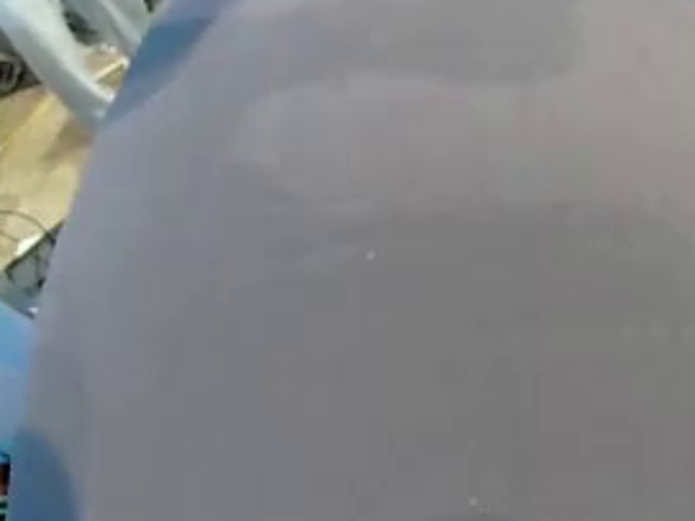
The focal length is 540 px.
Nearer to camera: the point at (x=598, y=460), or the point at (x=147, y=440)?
the point at (x=598, y=460)
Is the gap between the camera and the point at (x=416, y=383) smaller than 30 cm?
yes
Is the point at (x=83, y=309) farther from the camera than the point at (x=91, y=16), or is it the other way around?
the point at (x=91, y=16)
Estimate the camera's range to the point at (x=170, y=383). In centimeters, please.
29.0 cm
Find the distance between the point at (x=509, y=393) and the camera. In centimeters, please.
24.3 cm
